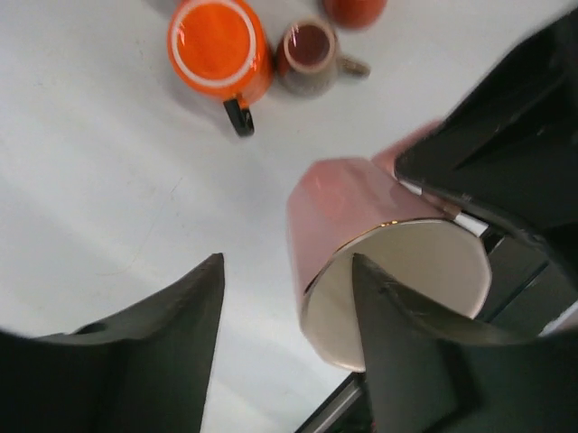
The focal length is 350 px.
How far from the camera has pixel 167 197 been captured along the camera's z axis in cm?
40.5

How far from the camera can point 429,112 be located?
0.372 metres

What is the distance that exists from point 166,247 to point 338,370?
0.864 feet

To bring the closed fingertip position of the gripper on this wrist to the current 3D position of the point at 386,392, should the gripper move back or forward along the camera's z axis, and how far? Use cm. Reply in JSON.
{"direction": "back", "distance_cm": 5.3}

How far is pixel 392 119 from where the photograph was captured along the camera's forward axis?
14.79 inches

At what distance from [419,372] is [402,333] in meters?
0.011

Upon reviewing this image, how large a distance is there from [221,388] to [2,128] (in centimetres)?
40.6

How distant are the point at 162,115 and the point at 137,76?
0.048 m

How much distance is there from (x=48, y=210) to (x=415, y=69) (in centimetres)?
44.4

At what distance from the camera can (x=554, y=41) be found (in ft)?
0.324

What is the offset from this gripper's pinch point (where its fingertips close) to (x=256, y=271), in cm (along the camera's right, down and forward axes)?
(-4.0, 4.4, 27.2)

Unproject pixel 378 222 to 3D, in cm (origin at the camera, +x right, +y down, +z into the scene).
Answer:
(3.3, 0.1, 13.3)

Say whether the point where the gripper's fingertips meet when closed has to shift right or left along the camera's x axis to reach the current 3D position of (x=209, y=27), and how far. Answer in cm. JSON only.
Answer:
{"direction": "left", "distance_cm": 6.6}

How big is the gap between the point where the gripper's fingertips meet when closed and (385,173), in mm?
66

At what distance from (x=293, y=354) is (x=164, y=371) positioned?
0.391 meters

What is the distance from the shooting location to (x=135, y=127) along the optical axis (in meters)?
0.388

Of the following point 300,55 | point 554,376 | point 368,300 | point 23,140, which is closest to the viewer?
point 554,376

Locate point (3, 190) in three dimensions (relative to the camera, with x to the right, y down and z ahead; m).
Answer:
(-0.340, -0.034, 0.410)

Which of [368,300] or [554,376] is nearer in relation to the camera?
[554,376]

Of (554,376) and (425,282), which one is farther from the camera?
(425,282)

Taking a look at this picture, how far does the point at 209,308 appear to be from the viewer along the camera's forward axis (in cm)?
12.0

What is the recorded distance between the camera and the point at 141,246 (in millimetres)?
420

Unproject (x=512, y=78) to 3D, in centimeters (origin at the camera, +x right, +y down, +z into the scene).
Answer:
(7.3, -4.7, 11.5)

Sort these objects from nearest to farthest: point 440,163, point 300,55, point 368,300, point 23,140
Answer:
point 368,300, point 440,163, point 300,55, point 23,140

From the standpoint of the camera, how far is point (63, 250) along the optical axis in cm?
42.5

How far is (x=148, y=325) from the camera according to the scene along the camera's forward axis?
0.077 metres

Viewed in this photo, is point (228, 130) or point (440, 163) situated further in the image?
point (228, 130)
